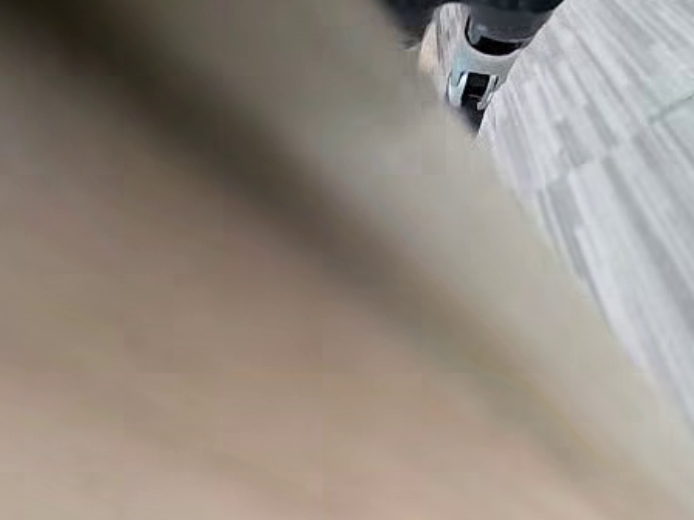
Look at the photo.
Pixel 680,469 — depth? 12.1 centimeters
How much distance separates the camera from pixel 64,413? 6.9 centimeters
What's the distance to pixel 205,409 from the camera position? 8.0 centimeters
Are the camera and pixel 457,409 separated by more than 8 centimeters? yes
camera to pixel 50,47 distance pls 6.2 centimeters
